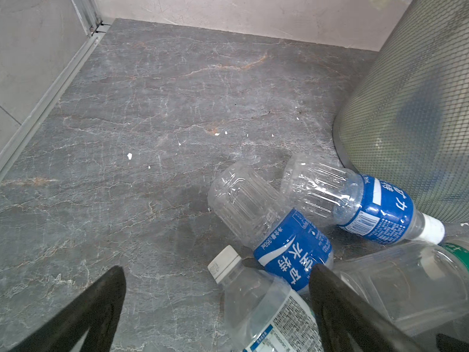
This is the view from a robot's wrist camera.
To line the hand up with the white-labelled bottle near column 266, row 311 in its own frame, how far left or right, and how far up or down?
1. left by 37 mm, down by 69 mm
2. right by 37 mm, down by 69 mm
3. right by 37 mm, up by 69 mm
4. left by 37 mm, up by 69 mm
2
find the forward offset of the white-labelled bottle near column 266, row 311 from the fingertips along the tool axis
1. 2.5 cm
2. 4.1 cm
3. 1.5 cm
1
